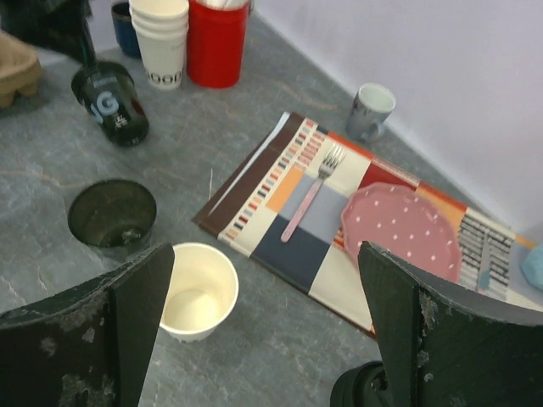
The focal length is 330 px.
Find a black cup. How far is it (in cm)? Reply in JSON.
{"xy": [103, 86], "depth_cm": 47.3}
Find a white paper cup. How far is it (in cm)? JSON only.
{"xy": [163, 50], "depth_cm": 53.2}
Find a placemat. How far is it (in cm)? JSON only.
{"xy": [248, 215], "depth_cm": 49.4}
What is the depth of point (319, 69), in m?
0.743
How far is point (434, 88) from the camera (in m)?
0.607
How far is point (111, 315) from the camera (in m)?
0.092
